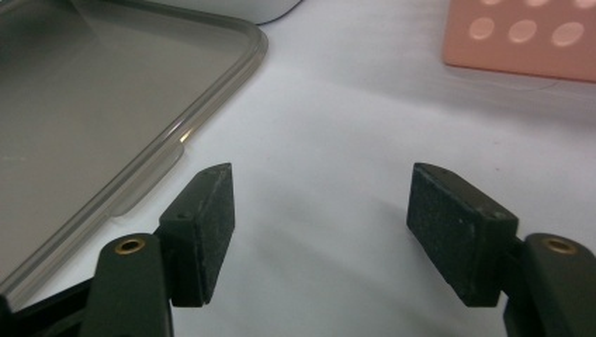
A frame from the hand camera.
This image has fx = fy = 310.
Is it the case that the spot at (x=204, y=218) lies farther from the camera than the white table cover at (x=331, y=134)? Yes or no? No.
